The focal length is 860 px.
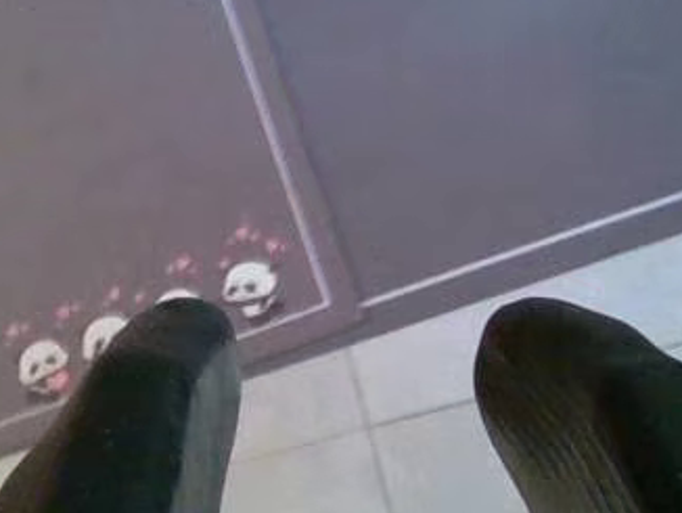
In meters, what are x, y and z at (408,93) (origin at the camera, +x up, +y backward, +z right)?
(0.137, -0.721, 0.056)

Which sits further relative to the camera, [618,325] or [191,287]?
[191,287]

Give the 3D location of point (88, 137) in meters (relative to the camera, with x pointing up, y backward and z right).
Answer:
(0.109, -0.776, -0.232)

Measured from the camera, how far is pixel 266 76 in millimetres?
756

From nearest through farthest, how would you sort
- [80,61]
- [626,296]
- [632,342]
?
1. [632,342]
2. [626,296]
3. [80,61]

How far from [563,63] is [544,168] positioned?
0.302 ft

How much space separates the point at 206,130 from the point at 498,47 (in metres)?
0.262

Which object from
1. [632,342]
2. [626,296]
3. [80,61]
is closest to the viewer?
[632,342]

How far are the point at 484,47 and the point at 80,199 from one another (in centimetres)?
37.8

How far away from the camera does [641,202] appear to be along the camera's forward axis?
66.8 cm

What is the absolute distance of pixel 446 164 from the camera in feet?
2.299

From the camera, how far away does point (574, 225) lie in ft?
2.203

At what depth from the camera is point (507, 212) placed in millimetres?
684

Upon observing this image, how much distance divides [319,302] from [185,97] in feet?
0.757

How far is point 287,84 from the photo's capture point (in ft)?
2.463

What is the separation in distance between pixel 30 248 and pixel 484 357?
0.721m

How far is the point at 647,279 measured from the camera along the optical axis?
653mm

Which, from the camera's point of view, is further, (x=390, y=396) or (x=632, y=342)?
(x=390, y=396)

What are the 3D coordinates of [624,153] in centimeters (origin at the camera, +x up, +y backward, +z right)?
(8.1, -68.3, 22.4)

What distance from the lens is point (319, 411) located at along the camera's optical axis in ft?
2.221

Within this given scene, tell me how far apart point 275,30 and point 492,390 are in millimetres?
701

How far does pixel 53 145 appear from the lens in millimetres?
782
